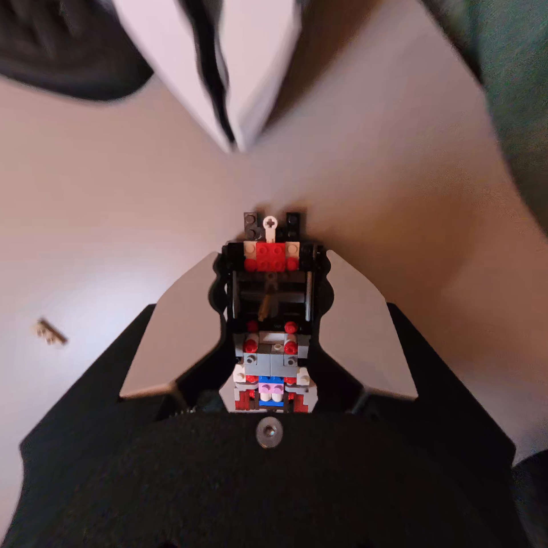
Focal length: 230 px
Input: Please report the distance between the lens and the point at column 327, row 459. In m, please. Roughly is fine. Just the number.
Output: 0.05
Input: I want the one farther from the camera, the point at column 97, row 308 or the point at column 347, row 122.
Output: point at column 97, row 308
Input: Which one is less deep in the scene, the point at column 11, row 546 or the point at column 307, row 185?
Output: point at column 11, row 546
